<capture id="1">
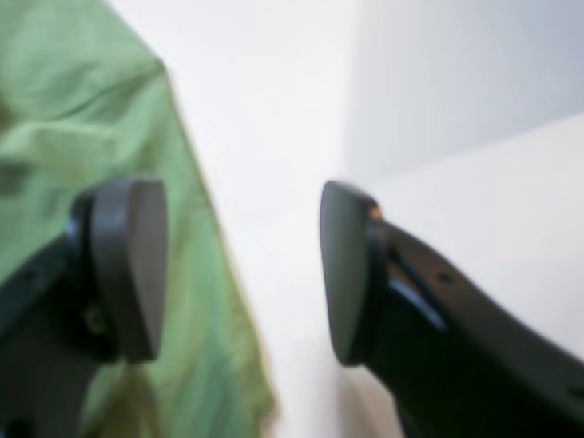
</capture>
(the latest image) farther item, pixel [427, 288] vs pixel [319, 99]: Pixel [319, 99].
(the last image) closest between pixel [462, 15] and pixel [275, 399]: Pixel [275, 399].
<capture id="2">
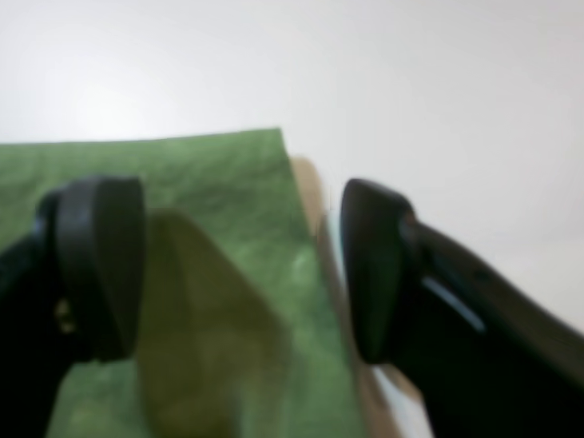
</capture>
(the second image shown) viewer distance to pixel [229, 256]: 105 millimetres.
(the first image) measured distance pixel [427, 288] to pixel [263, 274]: 120 millimetres.
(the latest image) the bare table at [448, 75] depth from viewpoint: 125 millimetres.
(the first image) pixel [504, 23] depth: 254 millimetres.
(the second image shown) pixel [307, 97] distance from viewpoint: 126 millimetres.
